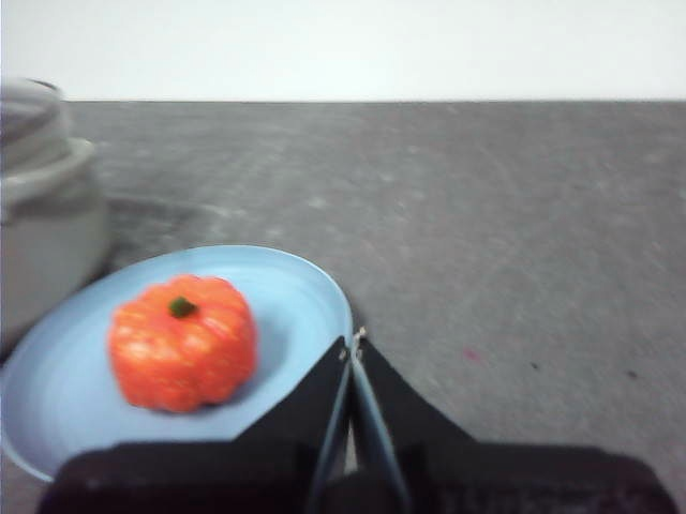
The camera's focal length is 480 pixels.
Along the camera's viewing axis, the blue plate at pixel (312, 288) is 34.3 centimeters out.
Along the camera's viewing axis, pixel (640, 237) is 39.0 centimeters out.
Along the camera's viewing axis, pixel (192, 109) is 77.7 centimeters out.
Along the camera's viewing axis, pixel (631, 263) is 36.3 centimeters out.
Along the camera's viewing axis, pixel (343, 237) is 42.4 centimeters out.
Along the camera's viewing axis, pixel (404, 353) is 30.5 centimeters out.
